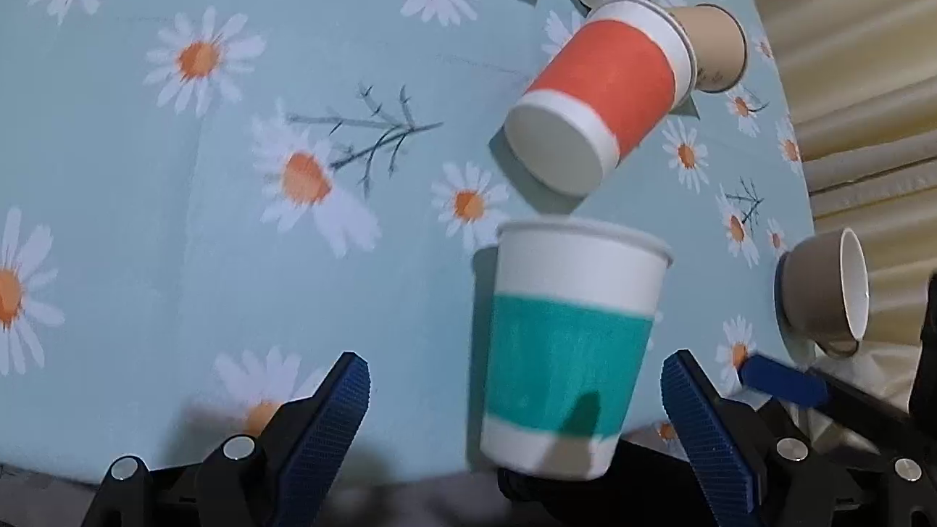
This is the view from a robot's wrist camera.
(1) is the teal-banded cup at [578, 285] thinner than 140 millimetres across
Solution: yes
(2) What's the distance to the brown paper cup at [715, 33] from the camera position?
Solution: around 256 millimetres
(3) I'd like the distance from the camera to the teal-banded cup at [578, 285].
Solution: around 151 millimetres
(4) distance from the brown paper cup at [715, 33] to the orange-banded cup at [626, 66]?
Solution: around 120 millimetres
